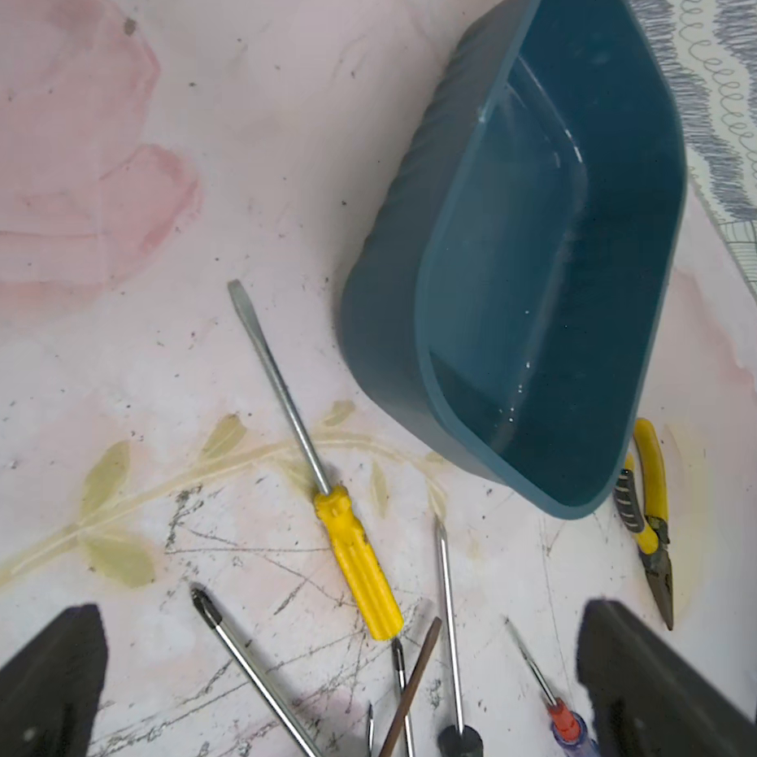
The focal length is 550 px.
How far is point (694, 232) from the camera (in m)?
0.498
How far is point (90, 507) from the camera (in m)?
0.187
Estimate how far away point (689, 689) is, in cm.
7.2
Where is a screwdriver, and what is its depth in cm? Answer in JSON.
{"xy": [332, 506], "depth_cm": 23.1}
